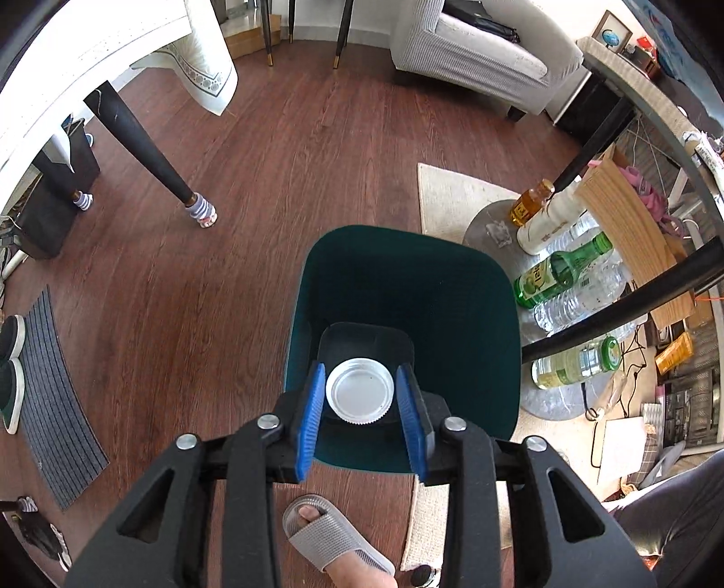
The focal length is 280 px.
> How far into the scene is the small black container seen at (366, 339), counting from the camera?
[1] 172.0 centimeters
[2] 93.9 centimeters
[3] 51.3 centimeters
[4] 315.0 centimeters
3
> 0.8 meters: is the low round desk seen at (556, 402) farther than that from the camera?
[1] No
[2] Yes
1
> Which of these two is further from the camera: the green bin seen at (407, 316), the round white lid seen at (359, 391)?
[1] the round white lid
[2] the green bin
2
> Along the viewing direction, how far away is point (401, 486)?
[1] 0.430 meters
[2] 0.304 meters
1
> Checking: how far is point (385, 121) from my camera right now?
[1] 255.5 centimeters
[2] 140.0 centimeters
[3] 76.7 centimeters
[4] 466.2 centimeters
3
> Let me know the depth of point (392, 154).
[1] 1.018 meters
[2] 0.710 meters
2
